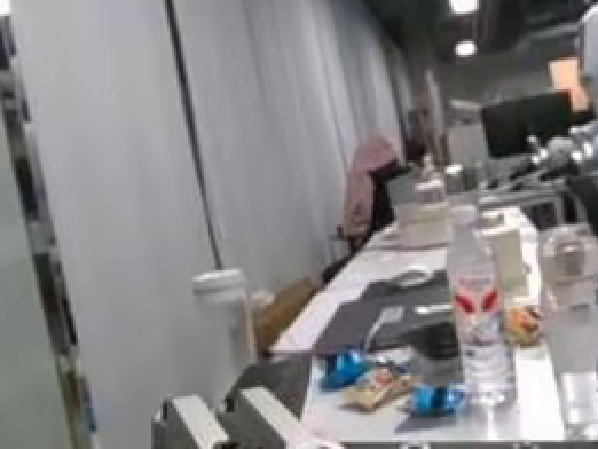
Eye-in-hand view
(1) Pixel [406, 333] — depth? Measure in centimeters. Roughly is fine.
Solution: 119 cm
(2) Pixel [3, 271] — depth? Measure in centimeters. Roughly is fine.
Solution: 95 cm
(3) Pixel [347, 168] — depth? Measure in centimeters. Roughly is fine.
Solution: 615 cm
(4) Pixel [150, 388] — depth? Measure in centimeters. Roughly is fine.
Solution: 249 cm
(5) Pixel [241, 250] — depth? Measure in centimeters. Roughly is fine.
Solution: 348 cm
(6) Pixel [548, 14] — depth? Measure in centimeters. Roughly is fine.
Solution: 669 cm
